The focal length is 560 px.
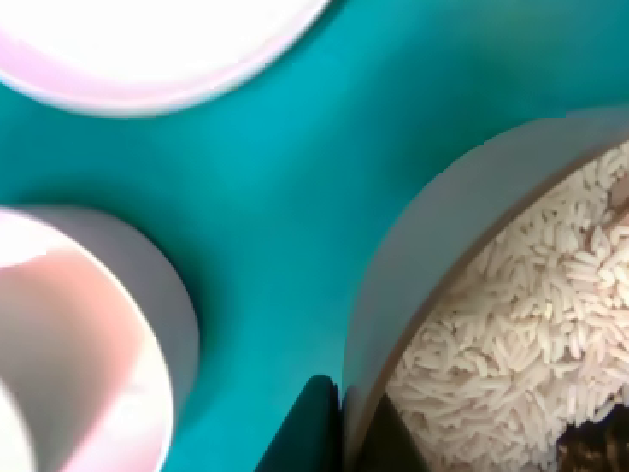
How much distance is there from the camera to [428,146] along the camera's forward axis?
0.194 m

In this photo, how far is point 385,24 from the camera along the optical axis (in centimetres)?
18.6

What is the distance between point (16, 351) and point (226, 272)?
8.6cm

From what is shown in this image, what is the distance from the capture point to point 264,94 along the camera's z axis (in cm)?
20.2

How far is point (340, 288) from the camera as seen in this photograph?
21.7cm

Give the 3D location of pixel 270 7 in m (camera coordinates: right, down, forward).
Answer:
(-0.014, -0.076, 0.181)

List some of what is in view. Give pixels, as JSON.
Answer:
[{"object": "grey bowl", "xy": [551, 156]}]

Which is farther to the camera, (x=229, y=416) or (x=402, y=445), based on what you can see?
(x=229, y=416)

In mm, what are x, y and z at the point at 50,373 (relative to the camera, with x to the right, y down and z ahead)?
(-74, 38, 161)

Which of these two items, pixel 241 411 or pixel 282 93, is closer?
pixel 282 93

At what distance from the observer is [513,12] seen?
0.575 feet

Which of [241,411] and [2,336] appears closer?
[2,336]

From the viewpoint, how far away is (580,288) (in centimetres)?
13.6

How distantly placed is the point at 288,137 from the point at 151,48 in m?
0.058

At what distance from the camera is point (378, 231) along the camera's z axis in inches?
8.14

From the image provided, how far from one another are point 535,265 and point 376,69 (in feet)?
0.302

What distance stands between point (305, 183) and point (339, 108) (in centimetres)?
3.1

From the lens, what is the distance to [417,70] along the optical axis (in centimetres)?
18.7
